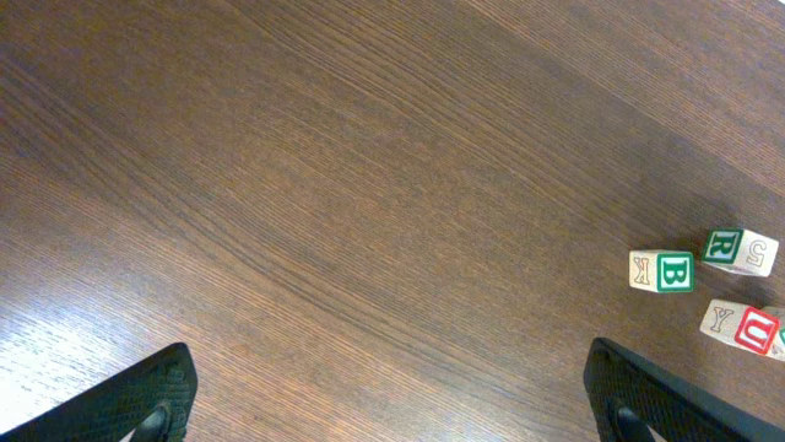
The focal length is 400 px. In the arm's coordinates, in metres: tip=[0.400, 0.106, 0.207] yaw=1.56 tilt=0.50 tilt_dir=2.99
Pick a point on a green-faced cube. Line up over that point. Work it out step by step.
Green-faced cube: pixel (740, 251)
Spot straight below the gripper: (371, 276)
Gap right in the picture ≈ 0.282 m
Gap up in the picture ≈ 0.022 m
Picture right, in the arm's axes = (cos(yaw), sin(yaw)) = (cos(1.56), sin(1.56)) = (0.011, 1.000)
Picture up, in the arm's axes = (-sin(yaw), cos(yaw)) = (-1.000, 0.011)
Move = gap right × picture right + gap up × picture up = 0.282 × (0.011, 1.000) + 0.022 × (-1.000, 0.011) = (-0.019, 0.282) m
New position = tip + move = (0.400, 0.106) + (-0.019, 0.282) = (0.381, 0.388) m
Distance to move = √((-0.019)² + 0.282²) = 0.283 m
Lined up before the move (within 0.02 m)? 0.283 ≥ 0.02, so no
